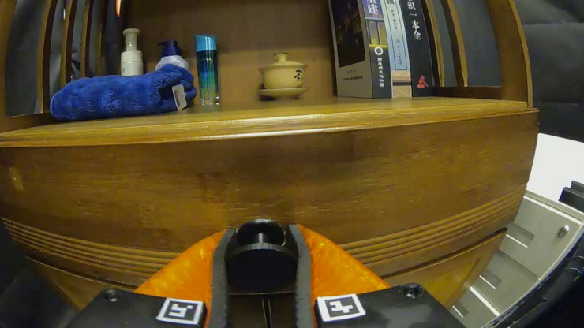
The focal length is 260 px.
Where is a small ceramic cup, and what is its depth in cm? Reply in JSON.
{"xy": [284, 73], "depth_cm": 48.2}
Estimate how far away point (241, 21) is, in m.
0.553
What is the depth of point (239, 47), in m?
0.564
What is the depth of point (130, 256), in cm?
14.2
